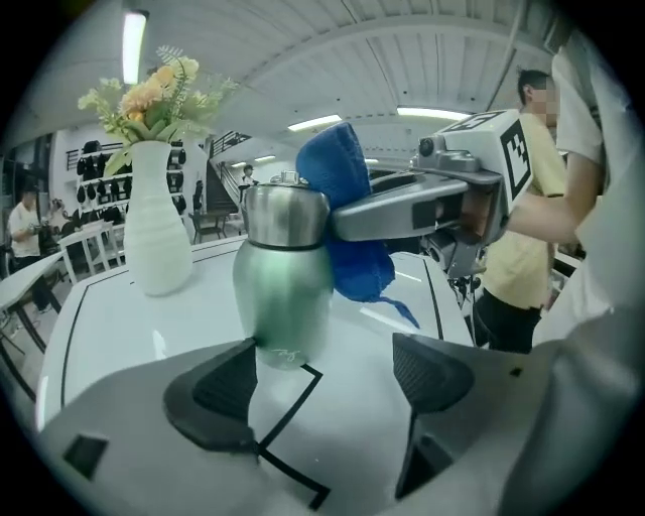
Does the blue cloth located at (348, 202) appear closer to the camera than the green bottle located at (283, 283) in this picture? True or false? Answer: false
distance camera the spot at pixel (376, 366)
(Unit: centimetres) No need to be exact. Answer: Maybe 12 centimetres.
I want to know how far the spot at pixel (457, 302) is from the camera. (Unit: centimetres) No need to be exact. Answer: The spot at pixel (457, 302) sits about 22 centimetres away.
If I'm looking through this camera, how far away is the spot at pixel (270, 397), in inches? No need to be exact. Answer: 3 inches from the camera.
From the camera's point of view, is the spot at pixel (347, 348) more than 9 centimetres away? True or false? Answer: true
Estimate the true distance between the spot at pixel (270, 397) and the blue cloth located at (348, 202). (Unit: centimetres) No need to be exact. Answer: Estimated: 16 centimetres.
